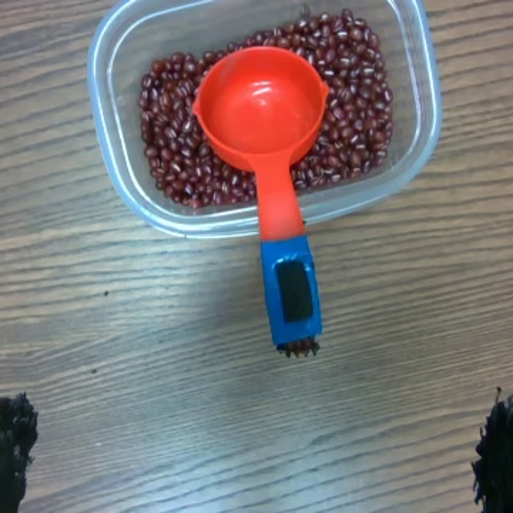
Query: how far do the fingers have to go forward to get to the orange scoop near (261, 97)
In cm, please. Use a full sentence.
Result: Ignoring sideways offset, the orange scoop near (261, 97) is ahead of the fingertips along the approach axis by 19.1cm.
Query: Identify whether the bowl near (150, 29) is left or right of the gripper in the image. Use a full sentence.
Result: In this image, the bowl near (150, 29) sits on the gripper's left.
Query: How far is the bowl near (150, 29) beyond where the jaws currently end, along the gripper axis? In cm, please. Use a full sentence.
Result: The forward offset of the bowl near (150, 29) from the gripper's fingertips along the tool axis is 17.4cm.
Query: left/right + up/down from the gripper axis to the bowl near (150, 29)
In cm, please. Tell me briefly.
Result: Shift 5.5cm to the left and 7.8cm up.
